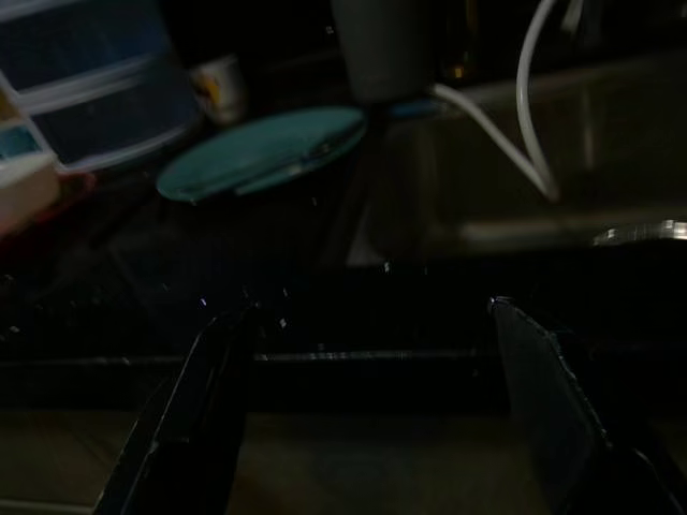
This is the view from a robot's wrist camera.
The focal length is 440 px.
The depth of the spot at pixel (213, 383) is seven centimetres.
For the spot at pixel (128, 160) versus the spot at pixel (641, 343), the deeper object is the spot at pixel (128, 160).
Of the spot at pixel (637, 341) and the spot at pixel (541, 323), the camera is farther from the spot at pixel (637, 341).
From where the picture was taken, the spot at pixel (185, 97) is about sixty-four centimetres away.
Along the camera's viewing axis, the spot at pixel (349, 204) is thirty-five centimetres out.
